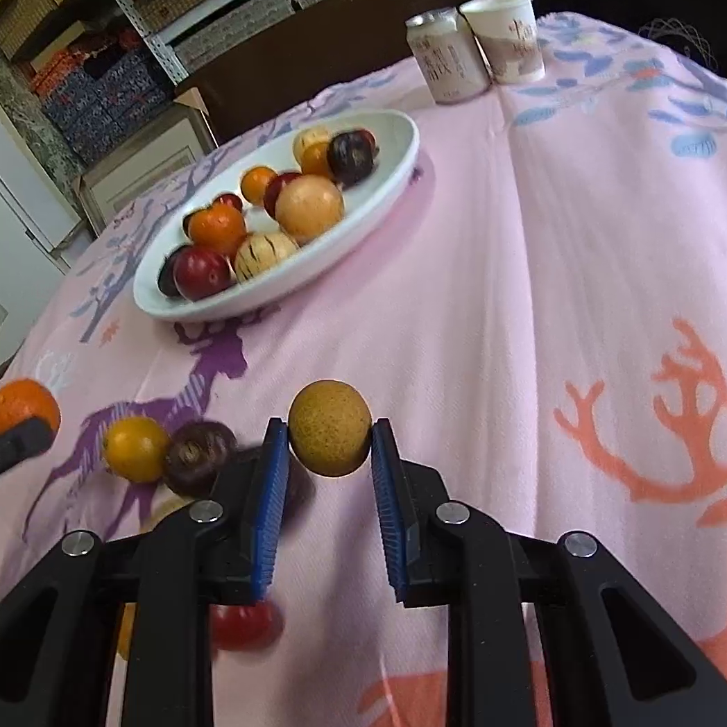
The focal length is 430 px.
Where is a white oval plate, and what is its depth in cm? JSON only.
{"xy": [368, 202], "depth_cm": 22.7}
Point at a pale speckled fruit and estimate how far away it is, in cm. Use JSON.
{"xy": [329, 415], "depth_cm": 11.5}
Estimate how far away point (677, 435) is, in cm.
10.2
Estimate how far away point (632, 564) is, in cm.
8.7
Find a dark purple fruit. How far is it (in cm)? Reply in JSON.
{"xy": [349, 150], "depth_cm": 29.8}
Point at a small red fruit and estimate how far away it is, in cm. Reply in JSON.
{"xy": [202, 272], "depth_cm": 27.1}
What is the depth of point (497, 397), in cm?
15.2
